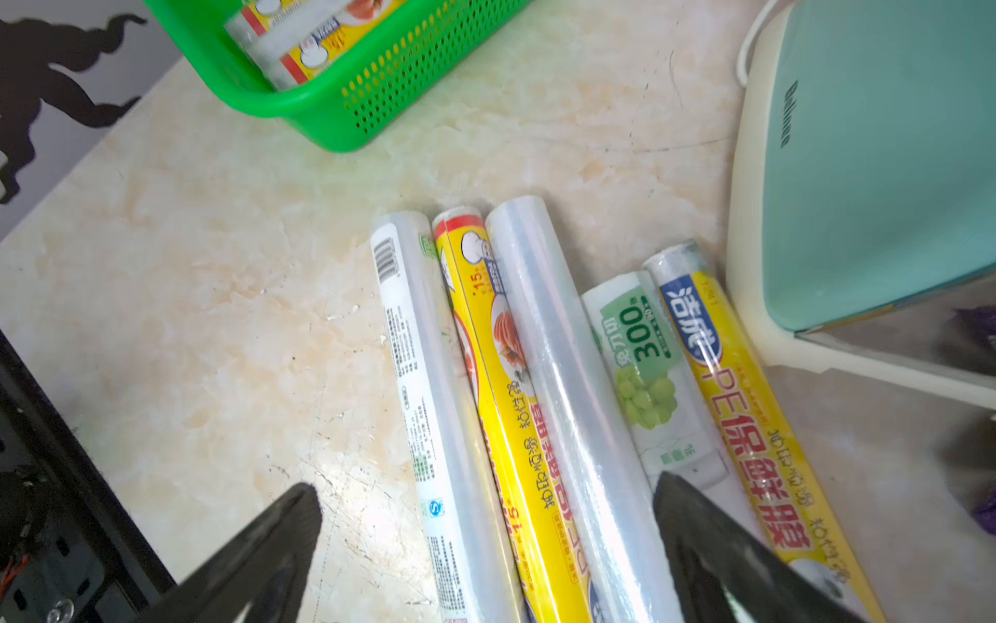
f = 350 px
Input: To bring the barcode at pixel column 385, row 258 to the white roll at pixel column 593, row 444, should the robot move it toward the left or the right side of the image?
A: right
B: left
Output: A
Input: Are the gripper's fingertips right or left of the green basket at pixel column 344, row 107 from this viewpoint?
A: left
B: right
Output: B
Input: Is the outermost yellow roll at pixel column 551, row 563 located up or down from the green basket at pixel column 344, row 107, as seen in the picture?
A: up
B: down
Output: B
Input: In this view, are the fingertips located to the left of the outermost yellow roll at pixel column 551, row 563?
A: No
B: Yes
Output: B
